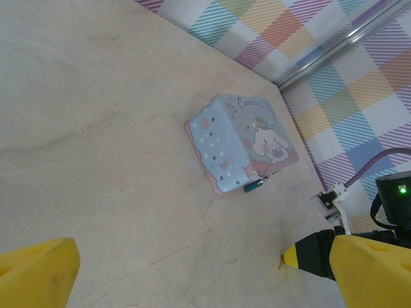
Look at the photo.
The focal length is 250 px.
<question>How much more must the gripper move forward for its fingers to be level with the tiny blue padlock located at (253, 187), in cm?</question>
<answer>28.4 centimeters</answer>
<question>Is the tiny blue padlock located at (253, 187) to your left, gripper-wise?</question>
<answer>no</answer>
